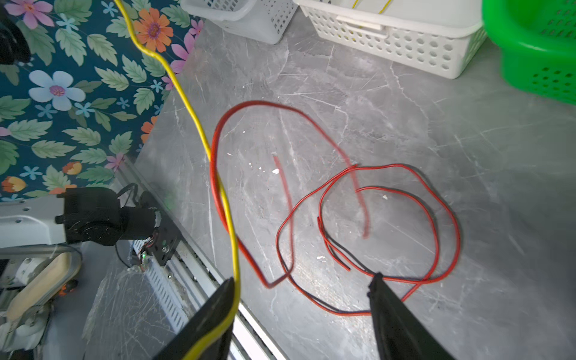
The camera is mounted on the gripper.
**what's the side-to-side gap from the fingers to the white basket at pixel 430,35
Use millimeters.**
135 millimetres to the right to line up with the white basket at pixel 430,35.

**Distance from the jaw tips to the white basket at pixel 430,35 along the approach axis? Use millimeters.**
About 183 millimetres along the axis.

**In image space from the wrist cam, does the gripper go up or down toward the white basket at pixel 430,35?**
The answer is up.

